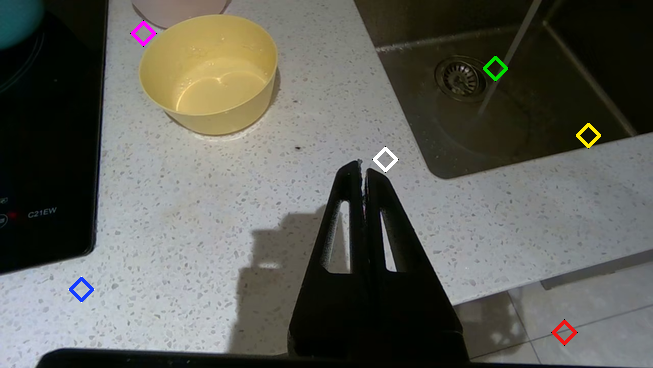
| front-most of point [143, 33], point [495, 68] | point [143, 33] |
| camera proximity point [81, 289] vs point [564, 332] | point [81, 289] |
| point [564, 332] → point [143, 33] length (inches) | 46.8 |
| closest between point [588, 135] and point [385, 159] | point [385, 159] |
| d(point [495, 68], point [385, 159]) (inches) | 20.7 |
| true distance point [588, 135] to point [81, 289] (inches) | 30.6 |
